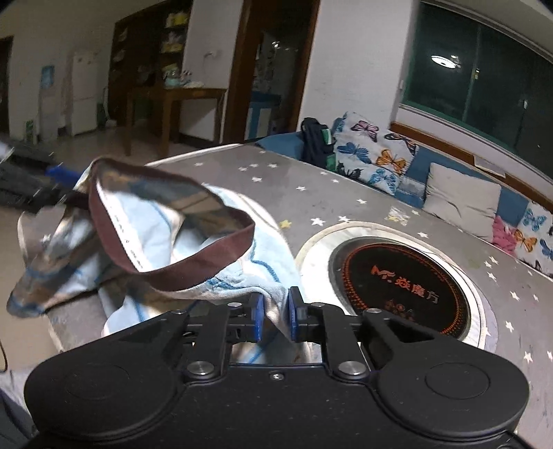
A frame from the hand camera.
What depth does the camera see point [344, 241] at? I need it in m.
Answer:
0.408 meters
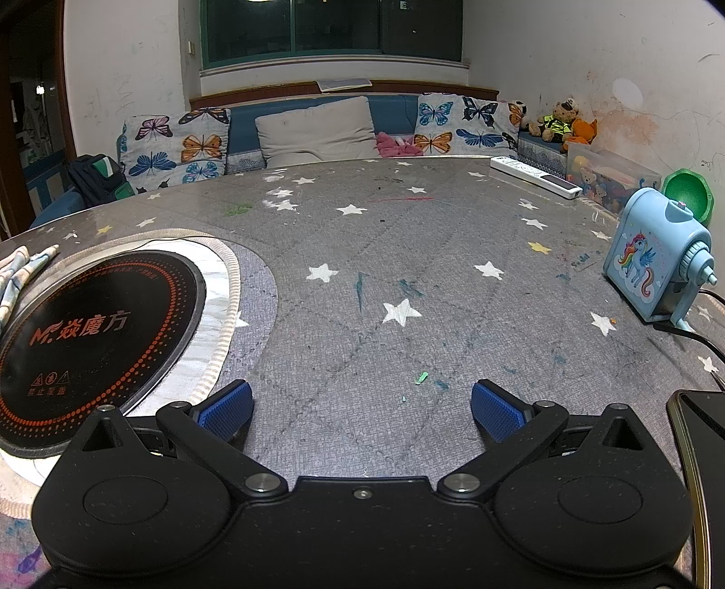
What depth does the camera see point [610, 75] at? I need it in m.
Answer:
1.052 meters
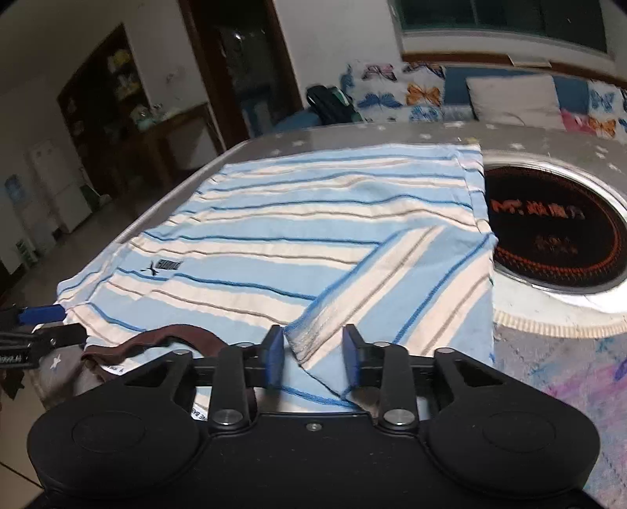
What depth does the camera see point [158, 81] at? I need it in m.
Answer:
2.166 meters
